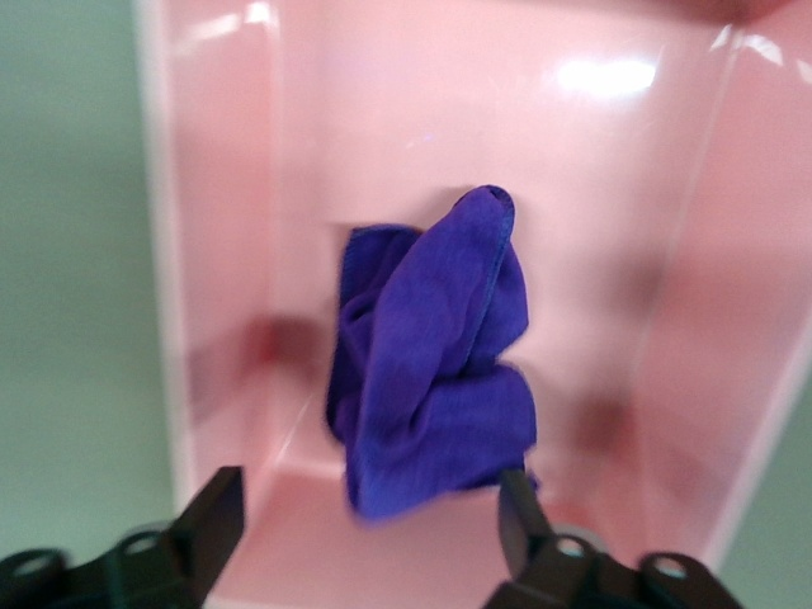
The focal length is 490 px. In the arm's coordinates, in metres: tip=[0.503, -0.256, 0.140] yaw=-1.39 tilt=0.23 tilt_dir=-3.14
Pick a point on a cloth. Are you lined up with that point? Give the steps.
Cloth: at (433, 368)
Spot straight below the gripper: (390, 384)
Error right in the image ≈ 0.019 m
Error up in the image ≈ 0.000 m
Image right, in the arm's axes = (cos(yaw), sin(yaw)) = (cos(-1.39), sin(-1.39)) = (0.180, -0.984)
Image up, in the arm's axes = (-sin(yaw), cos(yaw)) = (0.984, 0.180)
Move = error right × image right + error up × image up = 0.019 × (0.180, -0.984) + 0.000 × (0.984, 0.180) = (0.003, -0.019) m
New position = tip + move = (0.503, -0.256) + (0.003, -0.019) = (0.506, -0.275) m
Length of the move = √(0.003² + (-0.019)²) = 0.019 m
Lined up (within 0.02 m)? 0.019 < 0.02, so yes
